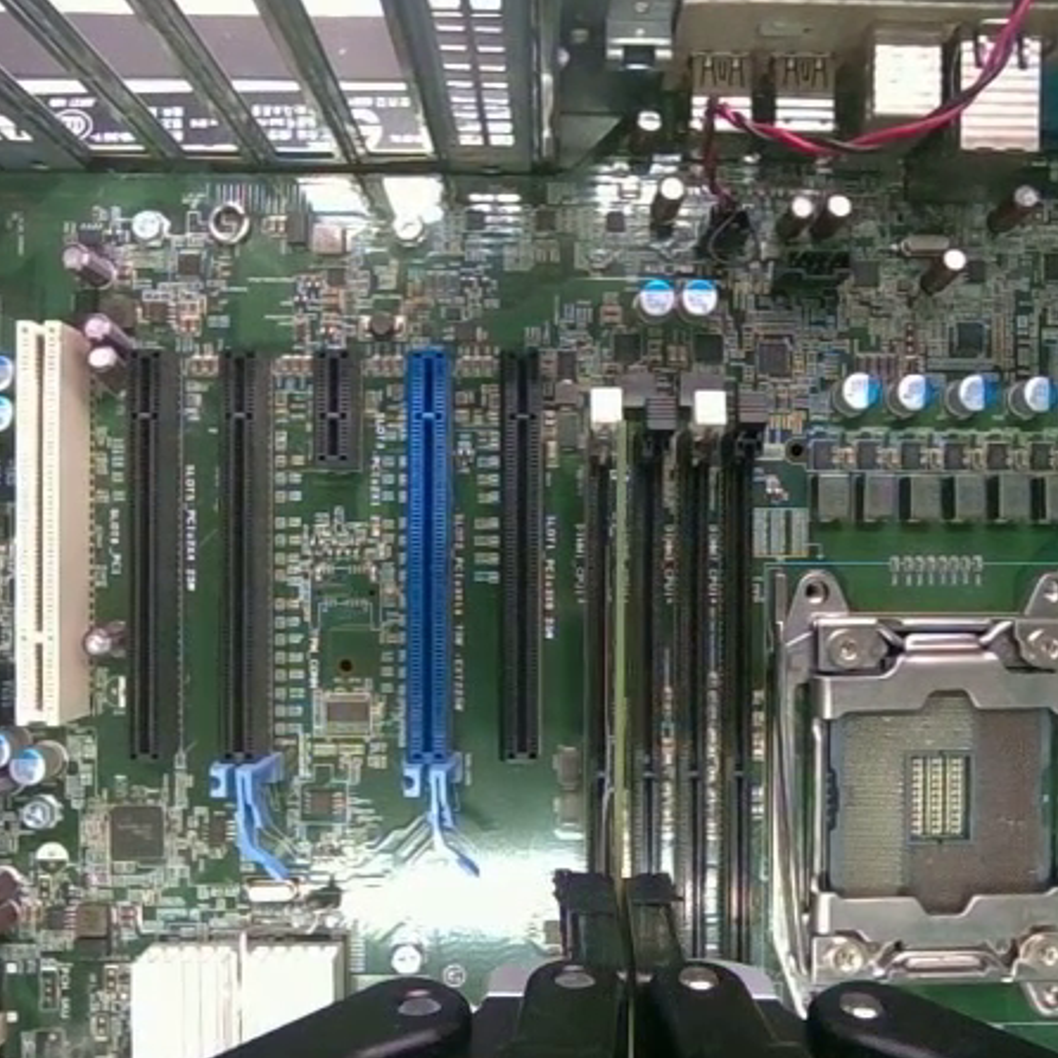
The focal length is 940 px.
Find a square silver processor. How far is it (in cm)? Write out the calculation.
Position in the image: (945, 848)
Opposite edges: (947, 981), (953, 618)
Apparent size = sqrt((953 - 947)^2 + (981 - 618)^2) = 363 px
Physical size ≈ 8.2 cm
Distance = focal length * physical size / apparent size = 940 * 8.2 / 363 = 21.2 cm
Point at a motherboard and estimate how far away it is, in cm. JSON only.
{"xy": [603, 520], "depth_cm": 21.2}
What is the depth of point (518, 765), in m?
0.21
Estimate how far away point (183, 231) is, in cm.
21.0
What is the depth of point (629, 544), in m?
0.21
